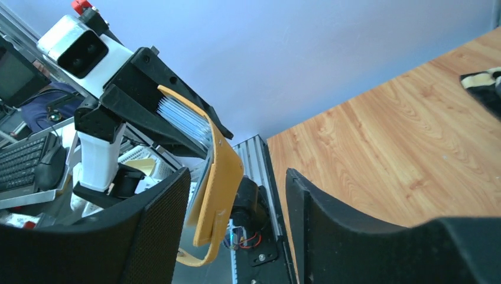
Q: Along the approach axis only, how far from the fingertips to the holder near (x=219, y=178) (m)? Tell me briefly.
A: Approx. 0.019 m.
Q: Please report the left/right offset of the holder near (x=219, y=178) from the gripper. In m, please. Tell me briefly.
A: Probably 0.015 m left.
